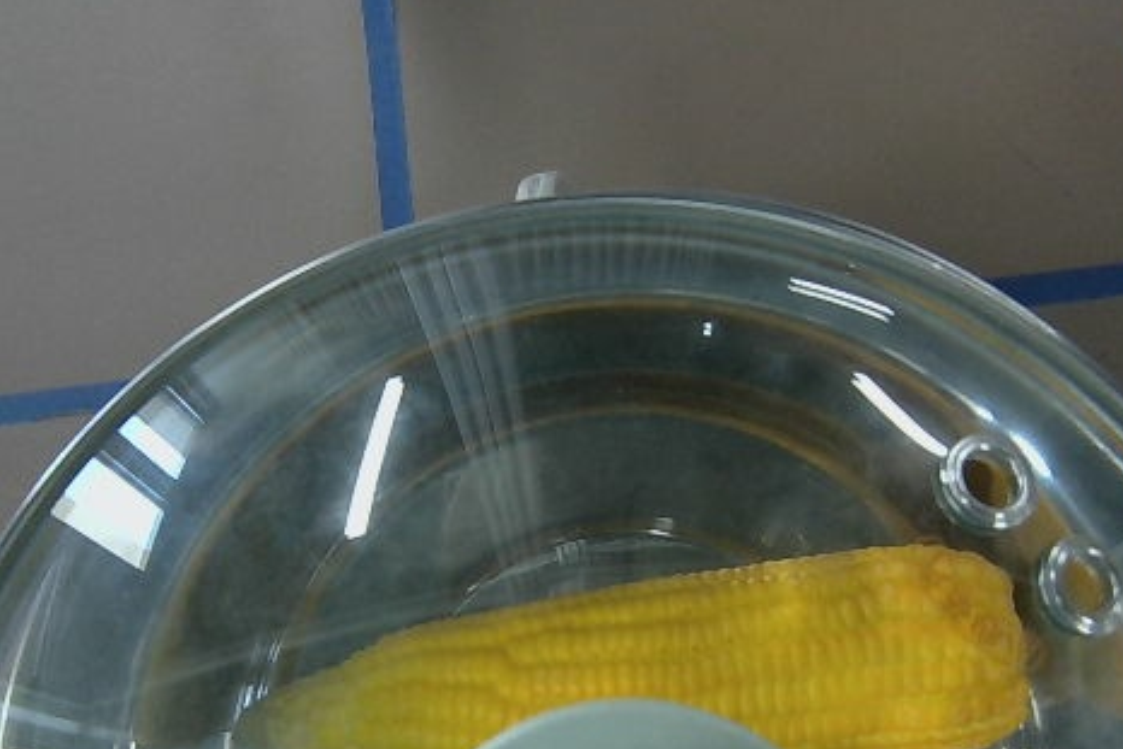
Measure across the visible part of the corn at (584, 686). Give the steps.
Real size ≈ 16.5 cm
Endpoints: (242, 721), (1022, 643)
Size in the image = √((1022 − 242)² + (721 − 643)²) = 784 px
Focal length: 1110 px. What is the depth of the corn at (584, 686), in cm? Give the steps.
Distance = focal length × real size ÷ size in the image = 1110 × 16.5 ÷ 784 = 23.4 cm
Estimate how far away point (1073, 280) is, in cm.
33.5
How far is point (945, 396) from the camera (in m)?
0.22
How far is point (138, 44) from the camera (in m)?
0.36
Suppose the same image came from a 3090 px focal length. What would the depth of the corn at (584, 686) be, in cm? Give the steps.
Distance = focal length × real size ÷ size in the image = 3090 × 16.5 ÷ 784 = 65.0 cm
